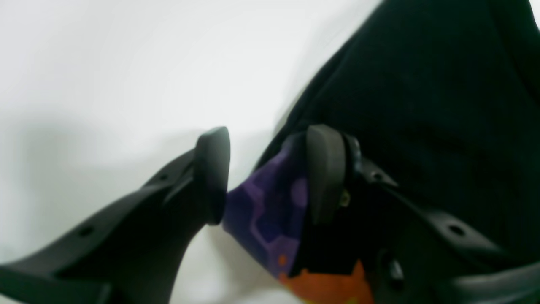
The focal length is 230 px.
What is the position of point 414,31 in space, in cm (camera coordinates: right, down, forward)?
(8.3, -7.3, 13.5)

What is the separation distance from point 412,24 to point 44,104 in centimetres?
20.8

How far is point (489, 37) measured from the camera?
14.0 cm

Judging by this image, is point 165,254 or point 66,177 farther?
point 66,177

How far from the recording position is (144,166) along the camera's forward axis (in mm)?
120

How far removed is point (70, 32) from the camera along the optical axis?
0.393 ft

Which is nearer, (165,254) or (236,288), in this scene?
(165,254)

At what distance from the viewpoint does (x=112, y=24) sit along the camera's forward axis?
0.400ft

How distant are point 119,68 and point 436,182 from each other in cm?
18.9

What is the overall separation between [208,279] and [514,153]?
0.196 metres

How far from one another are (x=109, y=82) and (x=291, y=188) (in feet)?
0.363

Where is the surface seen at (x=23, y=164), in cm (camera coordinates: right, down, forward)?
(-12.8, 0.5, 11.4)

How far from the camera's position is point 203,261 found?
0.126 metres

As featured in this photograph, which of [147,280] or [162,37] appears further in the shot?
[162,37]

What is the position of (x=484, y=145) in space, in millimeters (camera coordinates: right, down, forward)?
(127, -5, 137)

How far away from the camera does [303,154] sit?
0.338ft

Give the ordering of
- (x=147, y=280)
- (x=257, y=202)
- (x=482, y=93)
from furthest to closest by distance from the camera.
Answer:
(x=482, y=93)
(x=257, y=202)
(x=147, y=280)

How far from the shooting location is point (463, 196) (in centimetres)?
13.6

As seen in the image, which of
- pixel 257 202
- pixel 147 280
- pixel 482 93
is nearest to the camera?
pixel 147 280

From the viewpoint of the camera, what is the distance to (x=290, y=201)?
0.100m

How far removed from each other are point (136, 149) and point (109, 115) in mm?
23

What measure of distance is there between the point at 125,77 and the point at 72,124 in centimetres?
3.7

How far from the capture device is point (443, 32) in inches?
5.40
